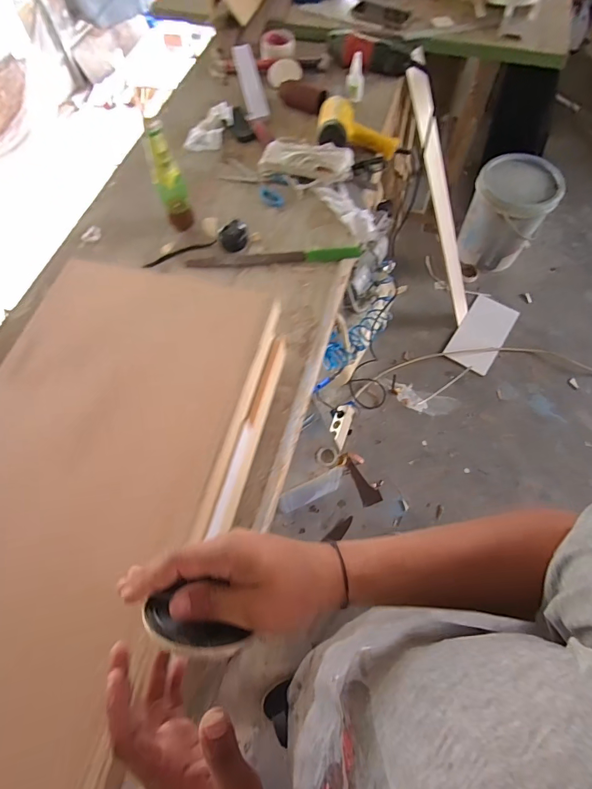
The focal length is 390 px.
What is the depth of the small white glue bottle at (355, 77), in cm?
98.7
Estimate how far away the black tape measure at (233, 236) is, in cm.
83.0
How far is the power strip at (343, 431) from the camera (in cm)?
146.1
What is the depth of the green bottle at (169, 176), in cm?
77.4
